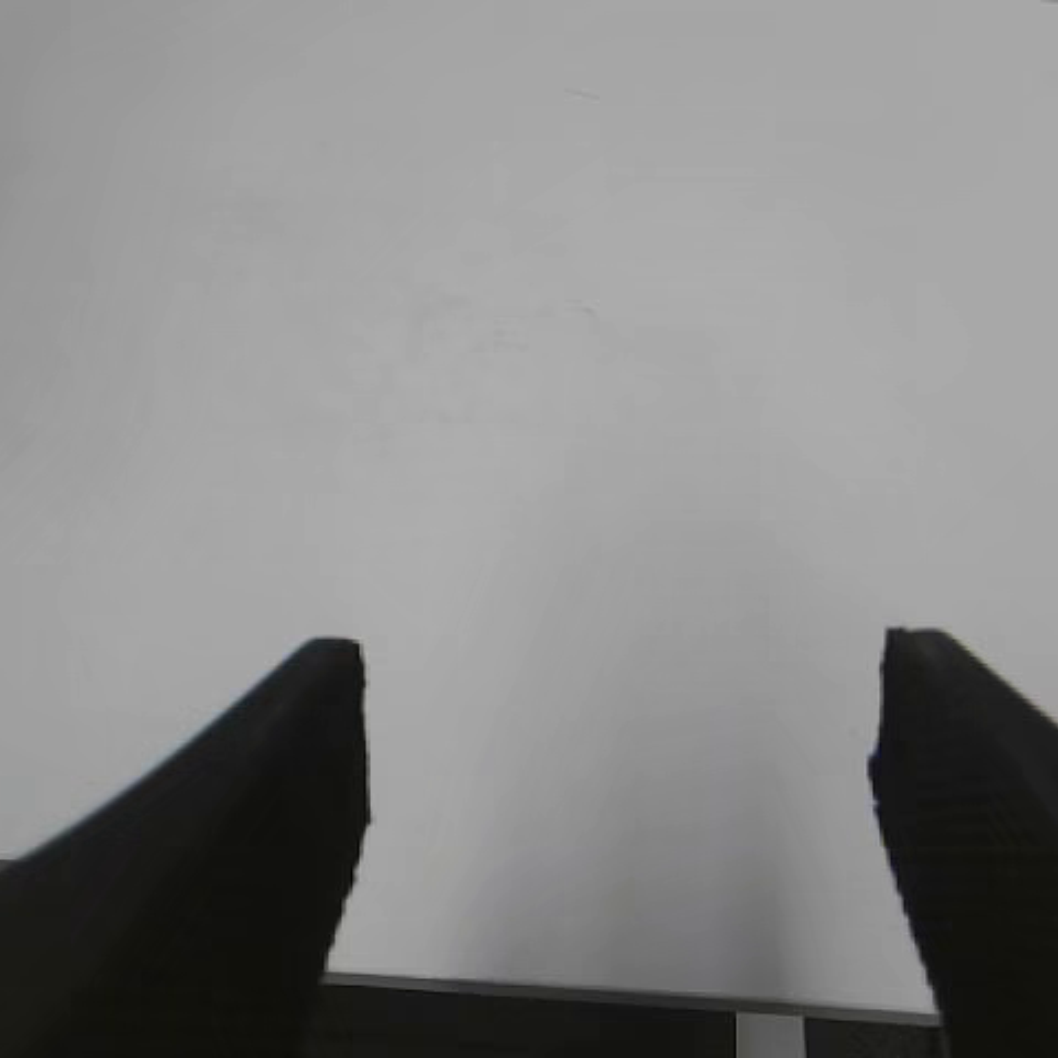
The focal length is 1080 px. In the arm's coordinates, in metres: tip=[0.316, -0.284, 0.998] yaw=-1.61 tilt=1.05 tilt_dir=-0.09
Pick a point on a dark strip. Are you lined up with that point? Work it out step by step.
Dark strip: pixel (594, 1026)
Spot straight below the gripper: (544, 1054)
Offset right in the picture ~ 0.015 m
Offset up in the picture ~ 0.011 m
Picture right, in the arm's axes = (cos(yaw), sin(yaw)) = (cos(-1.61), sin(-1.61)) = (-0.039, -0.999)
Picture up, in the arm's axes = (-sin(yaw), cos(yaw)) = (0.999, -0.039)
Move = offset right * picture right + offset up * picture up = 0.015 * (-0.039, -0.999) + 0.011 * (0.999, -0.039) = (0.010, -0.015) m
Goal = tip + move = (0.316, -0.284) + (0.010, -0.015) = (0.326, -0.299) m
Length of the move = sqrt(0.010**2 + (-0.015)**2) = 0.018 m
Lined up (within 0.02 m)? 0.018 < 0.02, so yes
